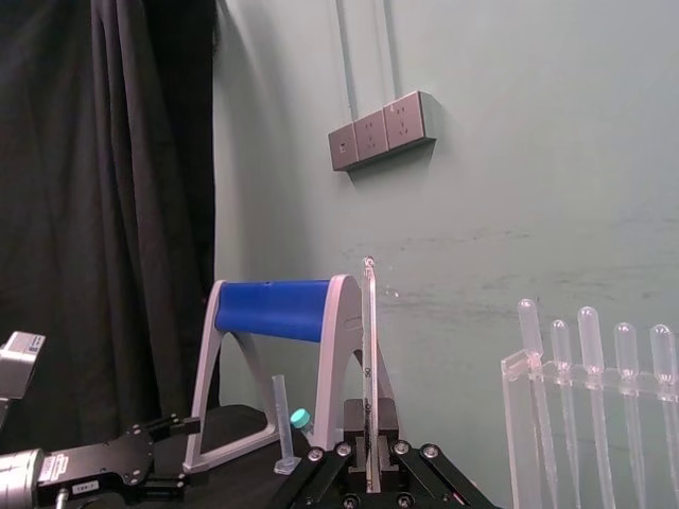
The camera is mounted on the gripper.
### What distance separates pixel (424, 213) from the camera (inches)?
32.2 inches

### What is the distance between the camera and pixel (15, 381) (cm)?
33.4 centimetres

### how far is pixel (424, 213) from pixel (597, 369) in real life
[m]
0.524 metres

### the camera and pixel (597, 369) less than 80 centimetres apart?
yes

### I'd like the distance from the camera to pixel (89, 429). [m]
1.100 metres

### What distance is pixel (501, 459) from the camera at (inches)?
28.9 inches

